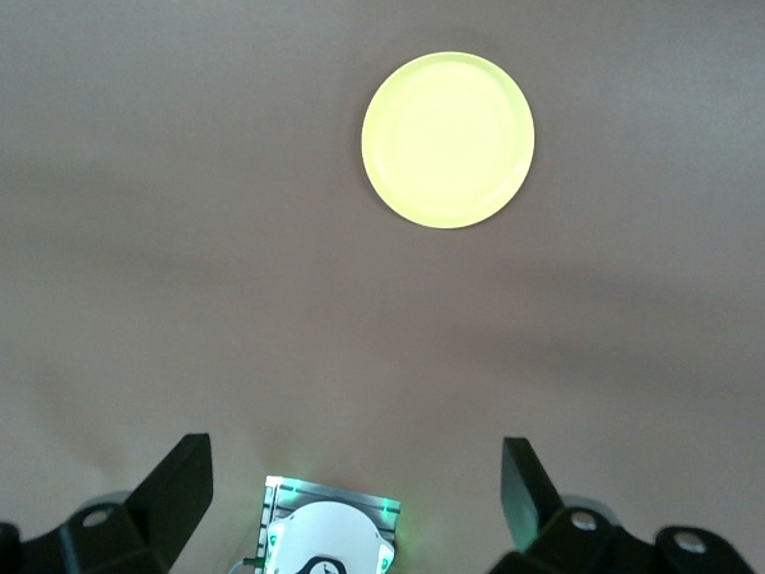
the move, not forward, that aims the claw at the yellow plate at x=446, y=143 (centimeters)? Write numbers in words.
Answer: right: seven centimetres; up: fifteen centimetres
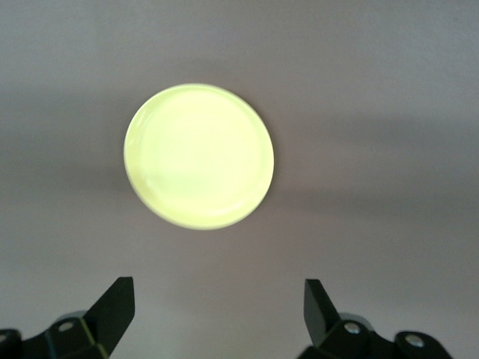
the move, not forward, that aims the claw at the yellow plate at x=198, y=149 (centimeters)? Write numbers in words.
Answer: left: four centimetres; up: eight centimetres
